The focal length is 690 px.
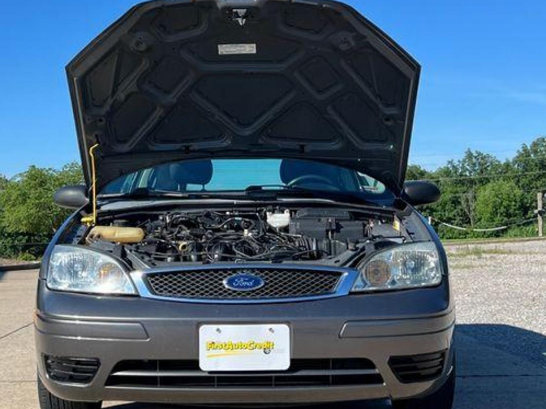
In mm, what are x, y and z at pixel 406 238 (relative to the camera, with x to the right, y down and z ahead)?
(666, 172, 3505)

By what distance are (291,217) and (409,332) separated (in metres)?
1.19

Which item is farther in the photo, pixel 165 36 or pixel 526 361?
pixel 526 361

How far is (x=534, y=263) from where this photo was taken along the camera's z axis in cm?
1458

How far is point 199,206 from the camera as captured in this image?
3950 mm

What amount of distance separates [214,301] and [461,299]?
7.05m

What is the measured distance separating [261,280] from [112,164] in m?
1.79

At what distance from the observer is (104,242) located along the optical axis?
3403 millimetres

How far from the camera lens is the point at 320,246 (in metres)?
3.60

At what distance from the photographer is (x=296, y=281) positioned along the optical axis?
306cm

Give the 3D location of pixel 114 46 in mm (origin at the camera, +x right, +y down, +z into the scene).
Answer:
(-920, -916, 3985)

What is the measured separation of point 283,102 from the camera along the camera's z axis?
4.57 metres

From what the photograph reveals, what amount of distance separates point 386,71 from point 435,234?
4.03 feet

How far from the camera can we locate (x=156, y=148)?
15.0 feet

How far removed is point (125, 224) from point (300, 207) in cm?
101

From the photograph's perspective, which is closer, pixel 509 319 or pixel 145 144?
pixel 145 144

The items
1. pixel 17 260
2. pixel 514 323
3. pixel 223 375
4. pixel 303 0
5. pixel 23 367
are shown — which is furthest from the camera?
pixel 17 260

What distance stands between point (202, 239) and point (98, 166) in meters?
1.09

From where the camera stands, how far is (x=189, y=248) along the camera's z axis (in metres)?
3.48

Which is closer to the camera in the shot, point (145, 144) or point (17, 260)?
point (145, 144)

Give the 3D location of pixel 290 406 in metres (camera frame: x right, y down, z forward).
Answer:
(0.08, 0.88, 3.00)

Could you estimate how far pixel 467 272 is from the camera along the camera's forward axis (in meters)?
13.5

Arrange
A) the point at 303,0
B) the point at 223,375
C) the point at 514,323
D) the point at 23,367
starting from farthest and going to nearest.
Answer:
the point at 514,323 > the point at 23,367 > the point at 303,0 > the point at 223,375
